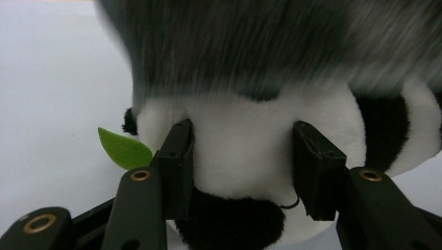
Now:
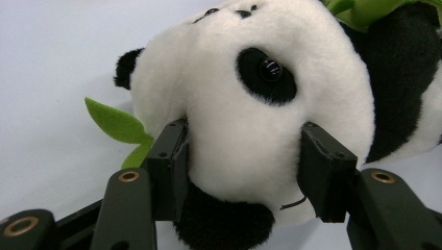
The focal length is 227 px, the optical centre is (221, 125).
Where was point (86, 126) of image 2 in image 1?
[98, 162]
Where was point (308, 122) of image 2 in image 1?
moved
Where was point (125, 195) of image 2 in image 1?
on the gripper
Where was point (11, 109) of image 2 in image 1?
[31, 144]
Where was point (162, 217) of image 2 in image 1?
on the gripper
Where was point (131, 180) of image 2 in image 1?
on the gripper
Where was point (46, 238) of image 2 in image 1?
on the gripper
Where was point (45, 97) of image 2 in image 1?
[62, 132]
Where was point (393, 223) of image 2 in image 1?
on the gripper
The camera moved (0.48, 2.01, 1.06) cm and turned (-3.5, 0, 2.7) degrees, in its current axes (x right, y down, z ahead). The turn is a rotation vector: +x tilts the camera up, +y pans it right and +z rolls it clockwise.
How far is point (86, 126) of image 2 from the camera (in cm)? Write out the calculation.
In image 1: (98, 162)
Lens distortion: small
Corrected for the turn = (98, 162) rotated by (3.5, 0, -2.7) degrees = (101, 154)
Shift in y = 154 - 126 = 28 px
Pixels from centre = 154 - 125 = 29 px
Depth = (focal length * move down - pixels from centre * move ahead) / shift = (227 * 2.01 - 29 * 1.06) / 28 = (456.27 - 30.74) / 28 = 425.53 / 28 = 15.2 cm
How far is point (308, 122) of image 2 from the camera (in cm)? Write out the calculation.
In image 1: it moved, so can't triangulate
Estimated depth: about 9.3 cm
